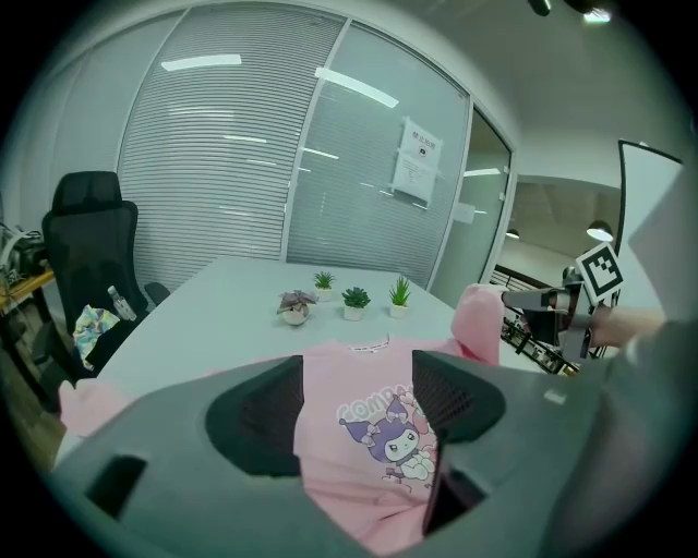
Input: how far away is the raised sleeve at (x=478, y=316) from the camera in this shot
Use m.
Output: 0.257
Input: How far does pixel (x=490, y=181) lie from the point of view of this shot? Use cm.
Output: 134.3
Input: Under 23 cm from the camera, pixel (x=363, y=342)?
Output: nope
